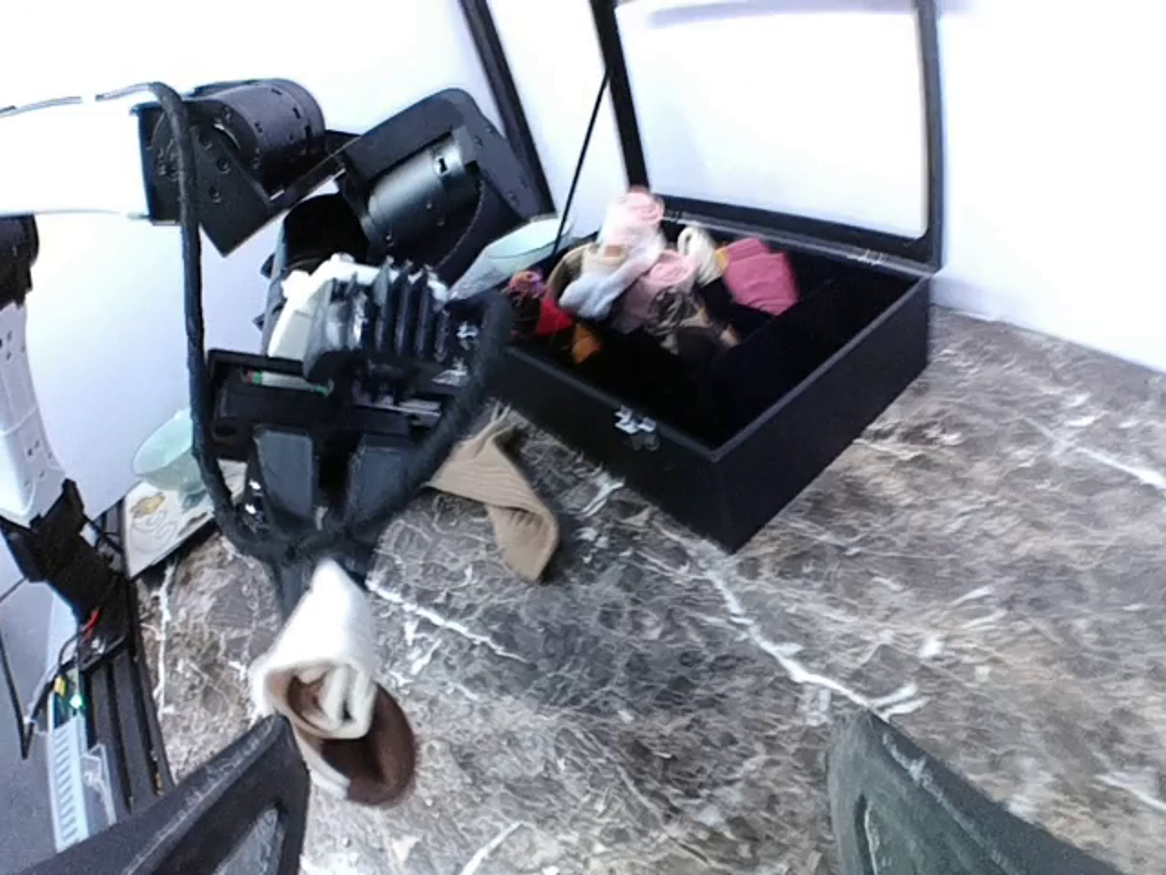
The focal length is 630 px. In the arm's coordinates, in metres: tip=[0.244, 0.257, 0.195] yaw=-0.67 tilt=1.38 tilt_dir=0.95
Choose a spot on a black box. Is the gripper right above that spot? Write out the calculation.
Black box: at (645, 427)
Going straight down, the gripper lands: below the image
Gap right in the image ≈ 0.015 m
Gap up in the image ≈ 0.240 m
Image right, in the arm's axes = (cos(yaw), sin(yaw)) = (cos(-0.67), sin(-0.67)) = (0.784, -0.621)
Image up, in the arm's axes = (-sin(yaw), cos(yaw)) = (0.621, 0.784)
Move = gap right × image right + gap up × image up = 0.015 × (0.784, -0.621) + 0.240 × (0.621, 0.784) = (0.161, 0.179) m
New position = tip + move = (0.244, 0.257) + (0.161, 0.179) = (0.405, 0.436) m
Distance to move = √(0.161² + 0.179²) = 0.241 m
Lined up (within 0.02 m)? 0.241 ≥ 0.02, so no
